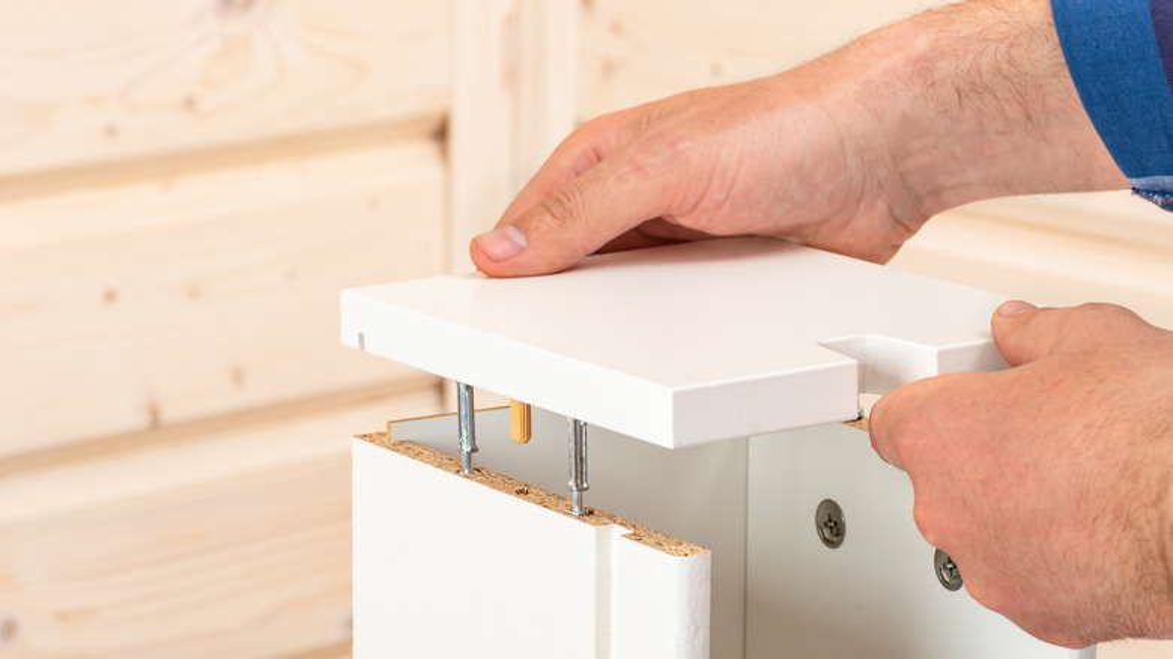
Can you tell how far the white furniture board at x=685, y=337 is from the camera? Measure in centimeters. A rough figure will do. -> 77 cm.
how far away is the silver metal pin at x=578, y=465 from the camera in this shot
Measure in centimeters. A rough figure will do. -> 79 cm.
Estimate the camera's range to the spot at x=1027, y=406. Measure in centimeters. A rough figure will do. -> 75 cm.
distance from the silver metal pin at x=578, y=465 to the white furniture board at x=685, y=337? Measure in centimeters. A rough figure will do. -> 6 cm.
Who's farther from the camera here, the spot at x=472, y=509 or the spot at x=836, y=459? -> The spot at x=836, y=459.
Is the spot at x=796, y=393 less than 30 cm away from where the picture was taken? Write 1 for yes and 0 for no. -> 0
